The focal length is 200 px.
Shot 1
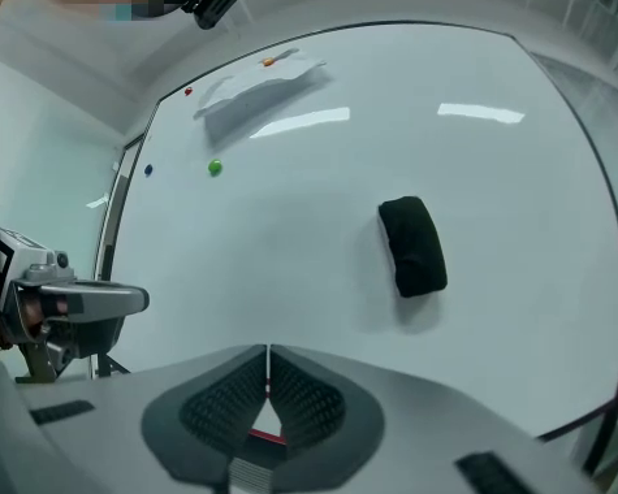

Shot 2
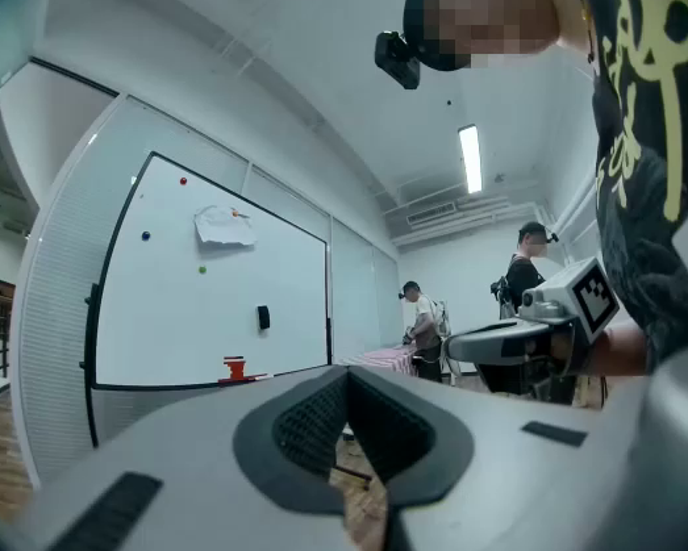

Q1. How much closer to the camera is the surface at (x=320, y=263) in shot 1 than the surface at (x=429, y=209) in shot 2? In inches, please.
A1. 131.5 inches

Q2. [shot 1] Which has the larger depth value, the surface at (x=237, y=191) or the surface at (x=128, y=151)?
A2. The surface at (x=128, y=151)

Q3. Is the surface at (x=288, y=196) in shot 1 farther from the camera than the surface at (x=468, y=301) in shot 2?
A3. No

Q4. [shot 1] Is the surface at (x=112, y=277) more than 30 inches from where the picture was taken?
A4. No

